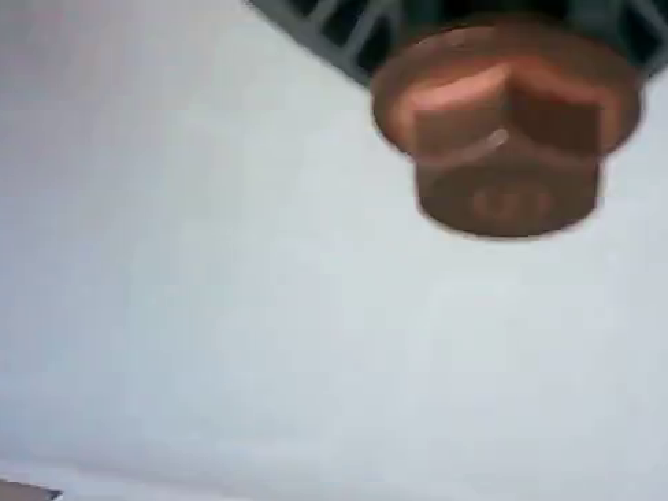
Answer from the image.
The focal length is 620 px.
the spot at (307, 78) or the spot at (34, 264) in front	The spot at (34, 264).
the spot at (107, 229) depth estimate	255 millimeters.
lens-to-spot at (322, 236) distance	279 millimeters.
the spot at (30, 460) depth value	236 millimeters.
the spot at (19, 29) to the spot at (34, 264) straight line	98 millimeters.
